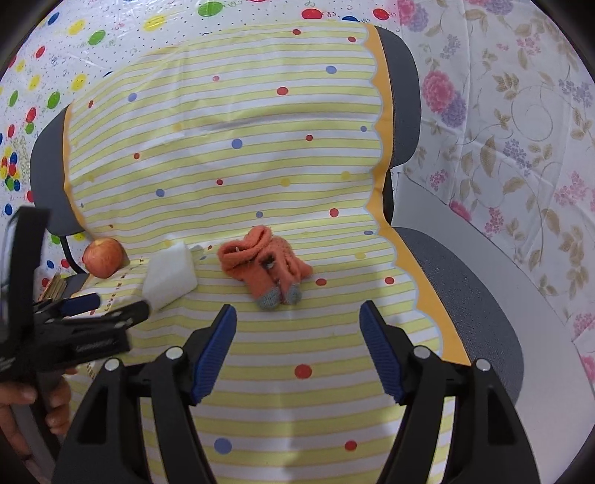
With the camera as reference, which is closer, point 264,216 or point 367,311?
point 367,311

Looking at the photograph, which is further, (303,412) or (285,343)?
(285,343)

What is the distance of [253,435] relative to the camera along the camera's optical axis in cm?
13.7

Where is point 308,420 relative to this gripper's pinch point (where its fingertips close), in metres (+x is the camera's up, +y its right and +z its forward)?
(-0.099, 0.009, 0.018)

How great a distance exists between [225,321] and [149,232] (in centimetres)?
32.2

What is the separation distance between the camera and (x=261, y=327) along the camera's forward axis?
0.226 m

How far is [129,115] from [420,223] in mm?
727

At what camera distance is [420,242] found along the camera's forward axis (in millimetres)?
300

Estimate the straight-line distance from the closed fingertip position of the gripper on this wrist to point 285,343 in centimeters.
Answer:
9.8

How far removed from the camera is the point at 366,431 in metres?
0.134

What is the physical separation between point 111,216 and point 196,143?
0.207m

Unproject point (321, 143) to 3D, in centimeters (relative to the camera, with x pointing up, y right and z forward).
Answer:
(15.2, 3.5, 29.8)

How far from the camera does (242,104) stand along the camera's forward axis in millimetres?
257

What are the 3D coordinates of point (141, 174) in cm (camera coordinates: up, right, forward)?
(11.5, -23.2, 27.0)

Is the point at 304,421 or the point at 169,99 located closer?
the point at 304,421

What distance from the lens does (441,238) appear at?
52.9cm

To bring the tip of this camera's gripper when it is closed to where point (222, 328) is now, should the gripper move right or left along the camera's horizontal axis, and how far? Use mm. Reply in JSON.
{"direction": "left", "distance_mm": 35}

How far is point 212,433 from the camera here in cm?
13.5

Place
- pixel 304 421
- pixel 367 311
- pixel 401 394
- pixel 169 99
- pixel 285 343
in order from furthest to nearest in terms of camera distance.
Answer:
pixel 169 99
pixel 285 343
pixel 304 421
pixel 367 311
pixel 401 394

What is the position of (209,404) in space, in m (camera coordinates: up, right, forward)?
(-0.132, -0.076, 0.157)

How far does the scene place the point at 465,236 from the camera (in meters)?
0.440

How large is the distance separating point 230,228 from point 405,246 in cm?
27.1

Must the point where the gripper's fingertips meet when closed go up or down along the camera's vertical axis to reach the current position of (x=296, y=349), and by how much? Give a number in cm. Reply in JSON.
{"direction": "down", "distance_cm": 5.6}

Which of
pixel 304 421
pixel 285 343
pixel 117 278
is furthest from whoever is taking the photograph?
pixel 117 278

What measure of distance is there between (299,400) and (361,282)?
0.153 meters

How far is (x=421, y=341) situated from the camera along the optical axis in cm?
18.7

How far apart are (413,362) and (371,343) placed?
0.029 m
